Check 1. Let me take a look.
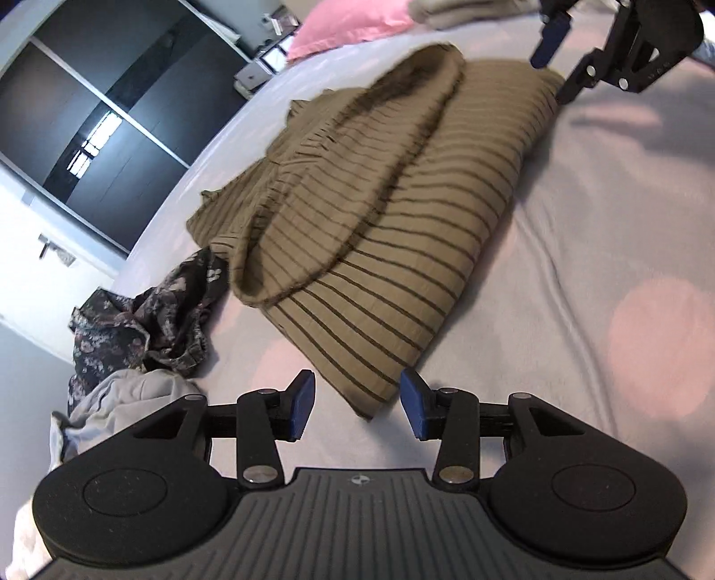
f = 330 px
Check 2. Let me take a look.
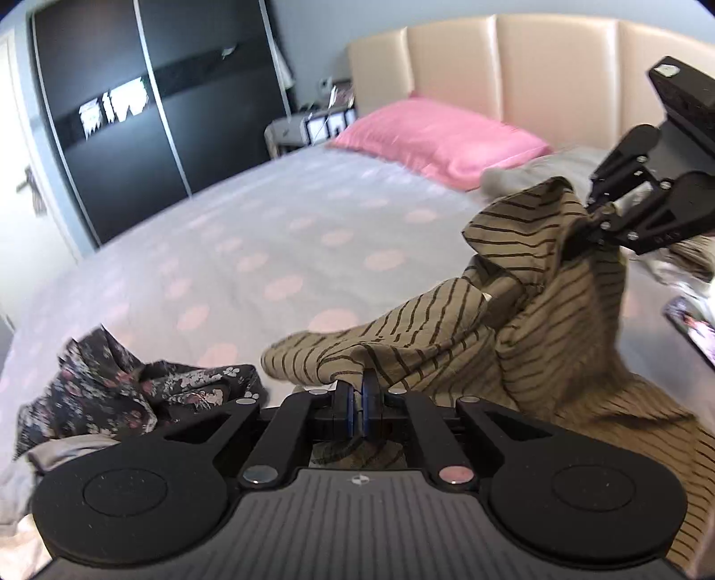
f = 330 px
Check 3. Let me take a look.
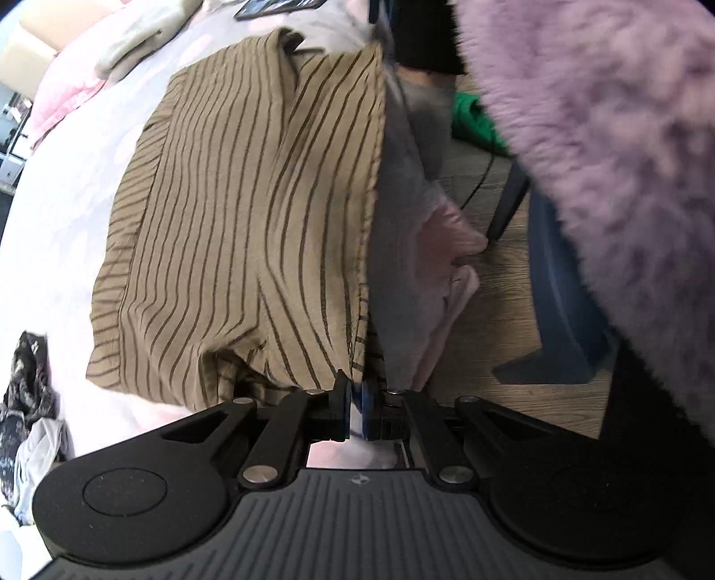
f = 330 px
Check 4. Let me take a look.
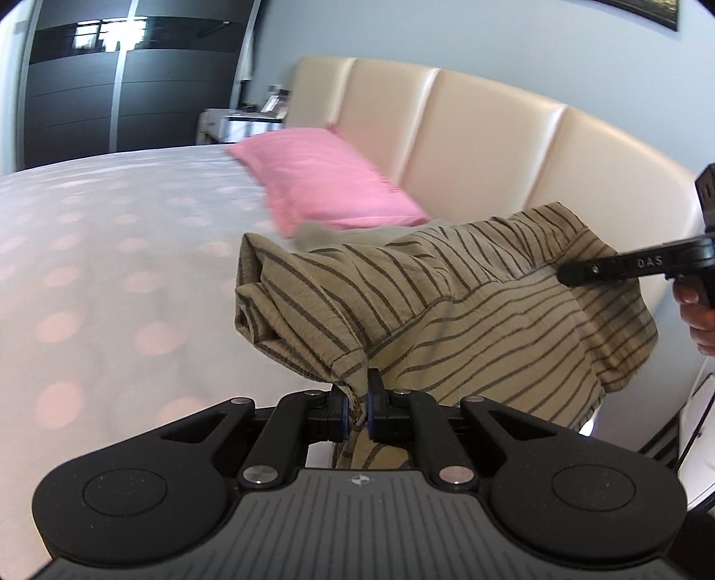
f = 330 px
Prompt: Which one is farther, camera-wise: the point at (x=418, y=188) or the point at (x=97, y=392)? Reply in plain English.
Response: The point at (x=418, y=188), by depth.

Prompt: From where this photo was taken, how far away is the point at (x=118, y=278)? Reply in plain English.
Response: Approximately 18.2 inches.

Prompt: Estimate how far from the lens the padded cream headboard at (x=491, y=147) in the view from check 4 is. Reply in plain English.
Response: Maybe 31.7 inches.

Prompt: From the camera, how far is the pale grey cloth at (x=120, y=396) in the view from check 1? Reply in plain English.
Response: I'd say 9.9 inches.

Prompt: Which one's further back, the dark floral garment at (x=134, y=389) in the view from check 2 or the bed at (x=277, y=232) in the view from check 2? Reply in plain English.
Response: The bed is more distant.

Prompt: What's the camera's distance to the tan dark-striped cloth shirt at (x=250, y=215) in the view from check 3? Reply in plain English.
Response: It's roughly 8.0 inches from the lens.

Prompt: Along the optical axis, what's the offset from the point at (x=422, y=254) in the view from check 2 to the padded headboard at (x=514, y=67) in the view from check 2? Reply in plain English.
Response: The padded headboard at (x=514, y=67) in the view from check 2 is farther by 10.2 inches.

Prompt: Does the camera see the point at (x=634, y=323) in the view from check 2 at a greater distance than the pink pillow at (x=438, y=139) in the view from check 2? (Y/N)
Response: N

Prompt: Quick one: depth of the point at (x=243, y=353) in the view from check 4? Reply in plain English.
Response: The point at (x=243, y=353) in the view from check 4 sits about 16.7 inches away.

